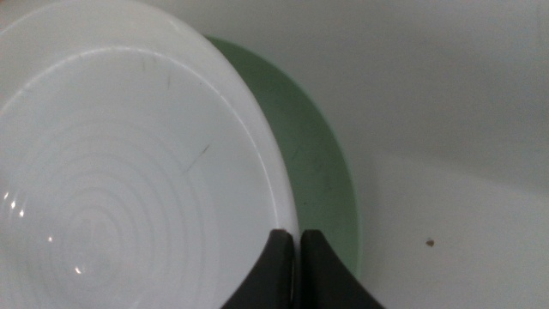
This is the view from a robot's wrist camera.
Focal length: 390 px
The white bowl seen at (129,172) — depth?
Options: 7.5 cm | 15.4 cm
15.4 cm
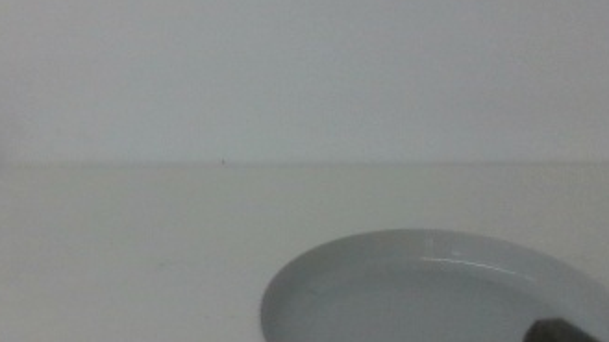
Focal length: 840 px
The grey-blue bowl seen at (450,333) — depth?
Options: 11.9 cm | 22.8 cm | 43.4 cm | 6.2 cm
43.4 cm
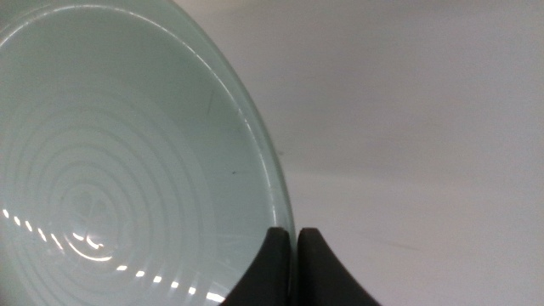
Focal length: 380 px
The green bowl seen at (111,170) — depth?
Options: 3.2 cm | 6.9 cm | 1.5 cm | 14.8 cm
14.8 cm
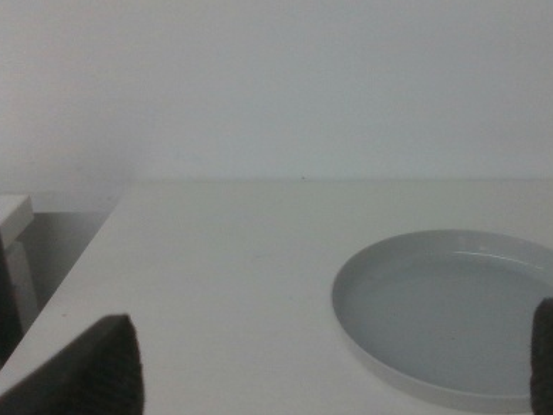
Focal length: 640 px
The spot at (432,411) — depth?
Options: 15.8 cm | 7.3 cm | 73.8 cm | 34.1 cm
34.1 cm
